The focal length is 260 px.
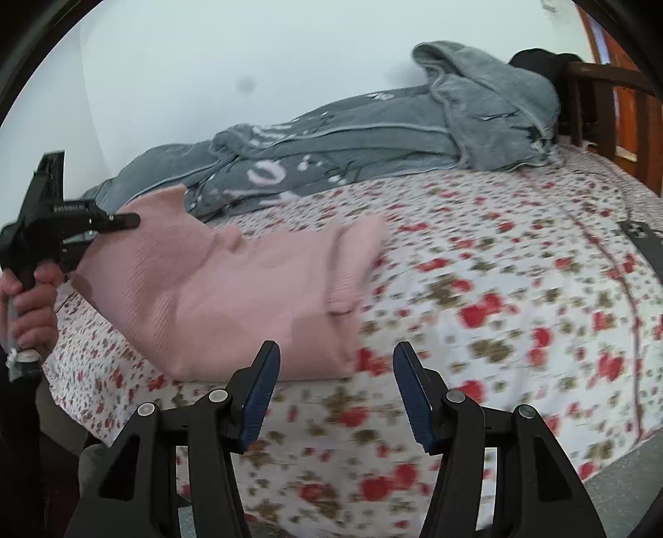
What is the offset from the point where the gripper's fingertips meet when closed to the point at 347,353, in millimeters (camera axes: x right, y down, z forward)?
(6, 18, 59)

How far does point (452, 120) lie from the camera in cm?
43.6

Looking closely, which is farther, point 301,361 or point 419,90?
point 419,90

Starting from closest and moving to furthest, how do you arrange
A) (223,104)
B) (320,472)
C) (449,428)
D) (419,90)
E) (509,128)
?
(449,428), (320,472), (509,128), (419,90), (223,104)

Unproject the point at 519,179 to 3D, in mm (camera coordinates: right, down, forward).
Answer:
(372, -208, 392)

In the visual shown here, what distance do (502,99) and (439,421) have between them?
62.2 centimetres

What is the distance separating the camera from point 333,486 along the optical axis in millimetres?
138

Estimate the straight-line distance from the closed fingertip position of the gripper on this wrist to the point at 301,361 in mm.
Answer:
52

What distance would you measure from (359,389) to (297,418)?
0.05 m

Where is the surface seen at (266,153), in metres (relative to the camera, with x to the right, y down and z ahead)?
(-0.176, -0.318, 0.564)

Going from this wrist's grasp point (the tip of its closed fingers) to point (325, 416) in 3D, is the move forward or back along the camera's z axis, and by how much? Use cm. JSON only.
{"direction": "forward", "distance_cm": 3.5}

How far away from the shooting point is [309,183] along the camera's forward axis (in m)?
0.57

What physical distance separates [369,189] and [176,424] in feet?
1.71

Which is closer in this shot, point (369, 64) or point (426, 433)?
point (426, 433)

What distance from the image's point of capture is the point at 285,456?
15.9 centimetres

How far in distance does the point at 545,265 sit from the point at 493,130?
395 mm

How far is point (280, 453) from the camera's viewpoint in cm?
16.1

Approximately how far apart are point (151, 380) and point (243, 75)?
0.96 meters

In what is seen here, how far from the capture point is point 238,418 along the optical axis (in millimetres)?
67

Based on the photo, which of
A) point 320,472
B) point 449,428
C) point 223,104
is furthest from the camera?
point 223,104

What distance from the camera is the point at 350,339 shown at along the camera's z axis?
198 millimetres

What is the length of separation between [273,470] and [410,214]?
35.4 cm

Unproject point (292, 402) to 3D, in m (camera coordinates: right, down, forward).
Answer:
(-0.033, 0.091, 0.176)

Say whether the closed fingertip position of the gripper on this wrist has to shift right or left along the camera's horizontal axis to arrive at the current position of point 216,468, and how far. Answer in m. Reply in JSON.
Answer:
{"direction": "left", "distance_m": 0.030}

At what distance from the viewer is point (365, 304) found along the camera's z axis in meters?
0.22

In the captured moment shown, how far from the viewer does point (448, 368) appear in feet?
0.52

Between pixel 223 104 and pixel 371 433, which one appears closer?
pixel 371 433
